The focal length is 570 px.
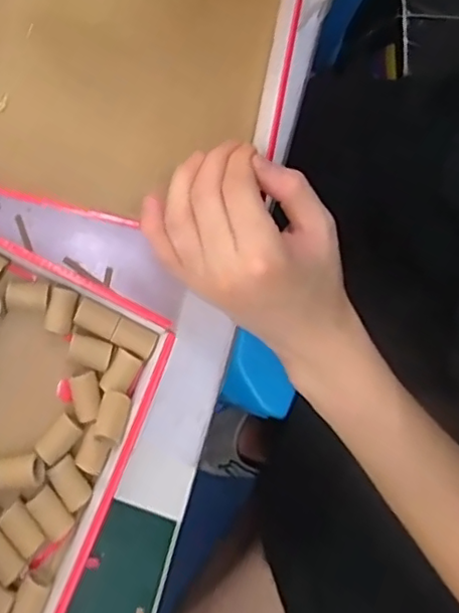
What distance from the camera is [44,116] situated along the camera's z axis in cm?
35.5

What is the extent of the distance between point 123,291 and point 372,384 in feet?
0.511

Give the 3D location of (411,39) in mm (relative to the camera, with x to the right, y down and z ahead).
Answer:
(306, -453, 939)

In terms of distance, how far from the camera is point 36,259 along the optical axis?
1.047 ft

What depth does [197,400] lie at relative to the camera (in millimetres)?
385

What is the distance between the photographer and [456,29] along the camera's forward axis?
3.123 ft

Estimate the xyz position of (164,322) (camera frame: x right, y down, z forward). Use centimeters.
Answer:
(-4.0, 0.5, 34.1)

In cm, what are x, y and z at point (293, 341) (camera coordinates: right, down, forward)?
(3.4, 1.4, 36.4)

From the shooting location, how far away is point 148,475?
0.377m

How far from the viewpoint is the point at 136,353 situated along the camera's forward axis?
36.0 cm

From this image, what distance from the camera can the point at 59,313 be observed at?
0.346 metres

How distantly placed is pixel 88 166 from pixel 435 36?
0.812m

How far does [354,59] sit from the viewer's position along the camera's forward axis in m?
1.026

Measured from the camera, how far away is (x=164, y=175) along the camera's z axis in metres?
0.384
